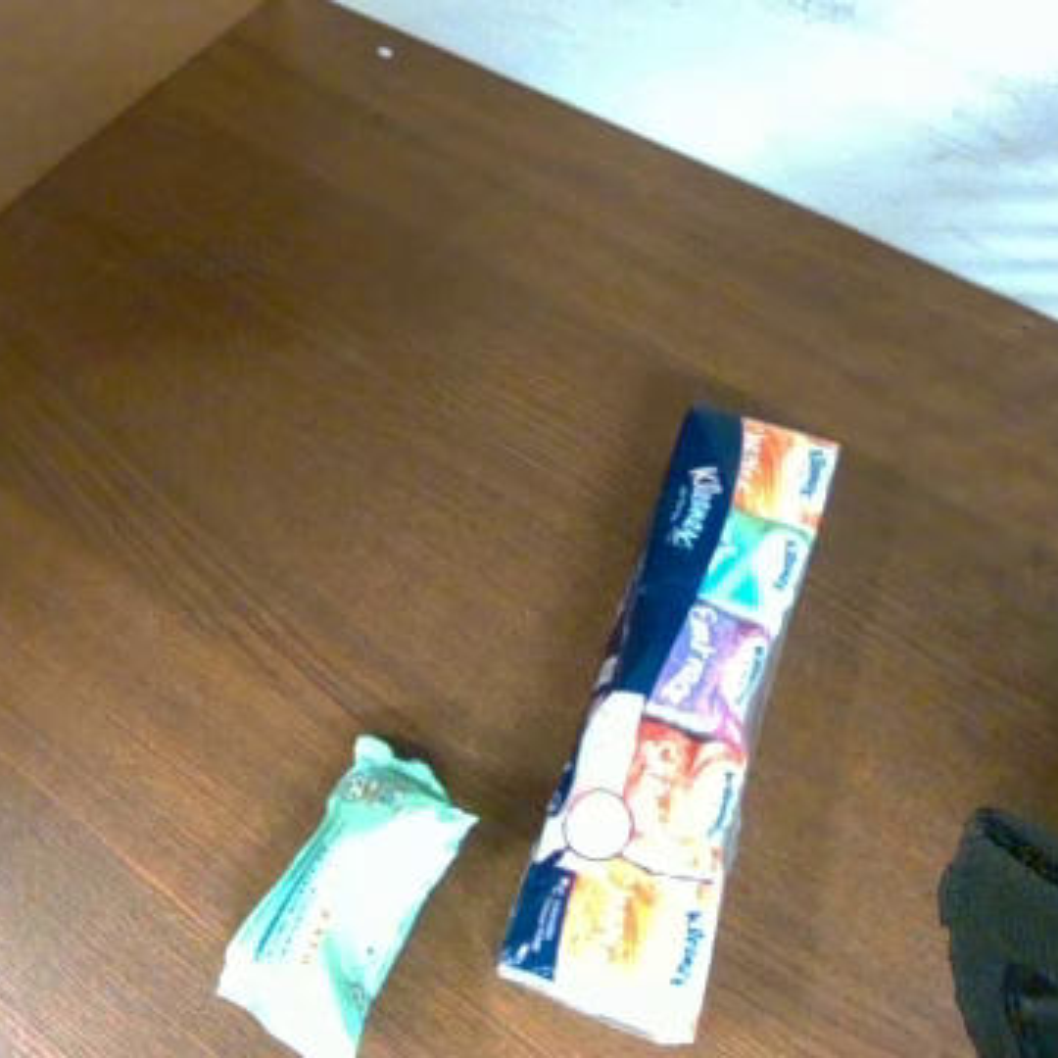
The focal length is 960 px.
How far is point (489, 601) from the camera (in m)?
0.474
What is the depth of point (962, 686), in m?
0.449
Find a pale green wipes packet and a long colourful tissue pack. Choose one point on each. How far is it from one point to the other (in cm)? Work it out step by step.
Pale green wipes packet: at (342, 938), depth ≈ 37.6 cm
Long colourful tissue pack: at (686, 721), depth ≈ 38.1 cm
Difference across the image ≈ 16.1 cm
Depth difference = 38.1 − 37.6 = 0.5 cm
Total distance = √(difference across the image² + depth difference²) = √(16.1² + 0.5²) = 16.1 cm
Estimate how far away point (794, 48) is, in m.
0.523
